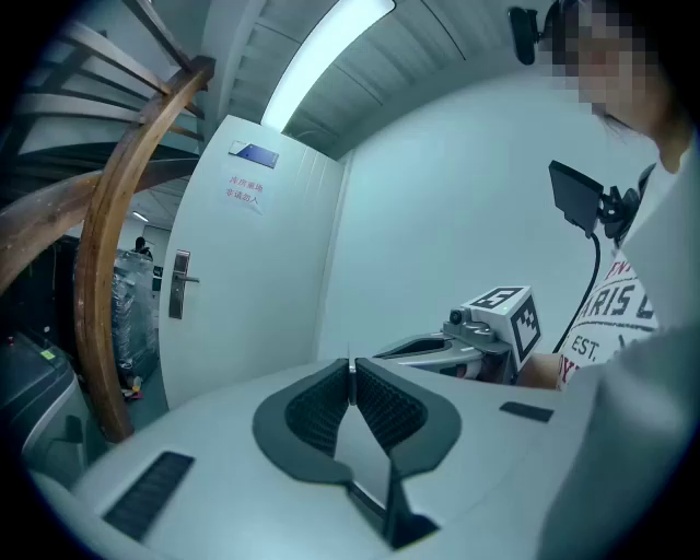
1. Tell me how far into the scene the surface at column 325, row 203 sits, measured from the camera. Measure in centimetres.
106.3 cm or so.
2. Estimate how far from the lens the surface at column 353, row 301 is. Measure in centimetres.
87.2 cm or so.
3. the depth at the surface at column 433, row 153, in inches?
Around 25.2 in.
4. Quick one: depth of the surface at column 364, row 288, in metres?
Looks like 0.832 m.
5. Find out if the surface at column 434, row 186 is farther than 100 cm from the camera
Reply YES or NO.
NO
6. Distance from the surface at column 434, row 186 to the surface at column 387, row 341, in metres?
They're about 0.726 m apart.
